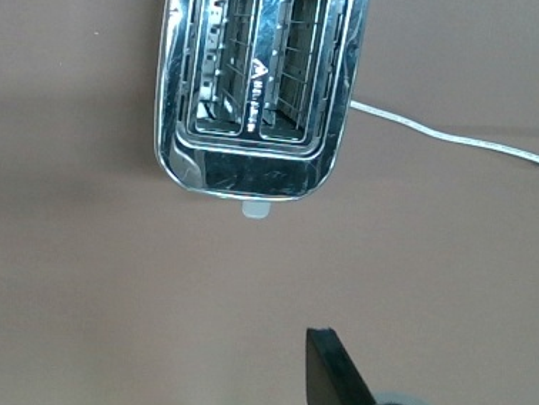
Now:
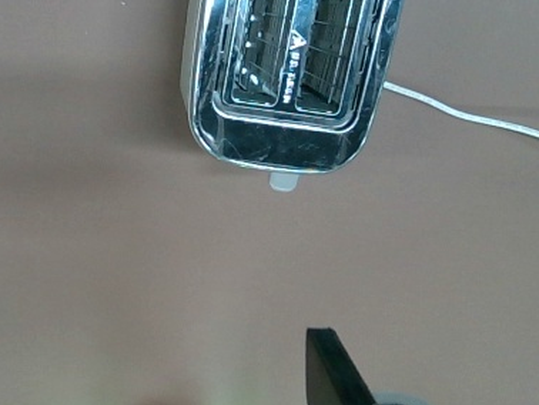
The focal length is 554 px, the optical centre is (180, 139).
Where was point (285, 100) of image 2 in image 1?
[250, 129]
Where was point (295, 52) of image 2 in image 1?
[258, 80]
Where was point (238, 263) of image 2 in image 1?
[221, 289]
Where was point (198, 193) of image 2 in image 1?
[178, 219]
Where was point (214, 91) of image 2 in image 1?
[178, 122]
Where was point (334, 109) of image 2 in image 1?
[300, 136]
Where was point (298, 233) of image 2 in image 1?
[280, 257]
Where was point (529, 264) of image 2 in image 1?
[517, 284]
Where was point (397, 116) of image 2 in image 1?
[374, 138]
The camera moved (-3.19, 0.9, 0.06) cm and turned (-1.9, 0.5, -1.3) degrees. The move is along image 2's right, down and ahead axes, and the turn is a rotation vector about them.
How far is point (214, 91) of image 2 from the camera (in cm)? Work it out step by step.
Match in image 1: (178, 122)
Lens distortion: small
Without the rotation = (178, 122) rotated by (1.9, -0.5, 1.3) degrees = (174, 103)
Shift in x = 174 - 214 = -40 px
Pixels from centre = 174 - 180 = -6 px
Depth = (focal length × move right - pixels from centre × move ahead) / shift = (554 × (-3.19) - (-6) × 0.06) / (-40) = (-1767.26 - (-0.36)) / (-40) = -1766.9 / (-40) = 44.2 cm
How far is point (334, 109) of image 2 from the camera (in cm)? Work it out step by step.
Match in image 1: (300, 136)
Lens distortion: small
Without the rotation = (300, 136) rotated by (1.9, -0.5, 1.3) degrees = (295, 120)
Shift in x = 295 - 334 = -39 px
Pixels from centre = 295 - 180 = 115 px
Depth = (focal length × move right - pixels from centre × move ahead) / shift = (554 × (-3.19) - 115 × 0.06) / (-39) = (-1767.26 - 6.9) / (-39) = -1774.16 / (-39) = 45.5 cm
